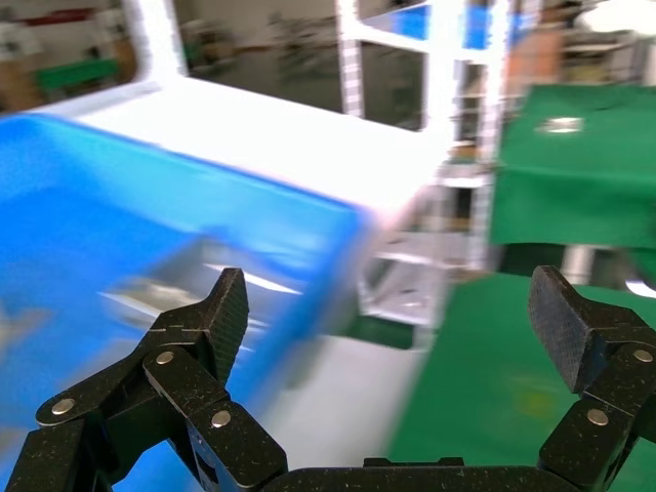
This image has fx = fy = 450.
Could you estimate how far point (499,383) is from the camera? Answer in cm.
Approx. 57.9 centimeters
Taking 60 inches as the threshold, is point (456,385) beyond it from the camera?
No
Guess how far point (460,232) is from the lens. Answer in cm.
Approx. 162.0 centimeters
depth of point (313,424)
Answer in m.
Approx. 0.677 meters
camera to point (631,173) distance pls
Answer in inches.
Approx. 43.3 inches
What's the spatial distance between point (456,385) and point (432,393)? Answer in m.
Approx. 0.035 meters
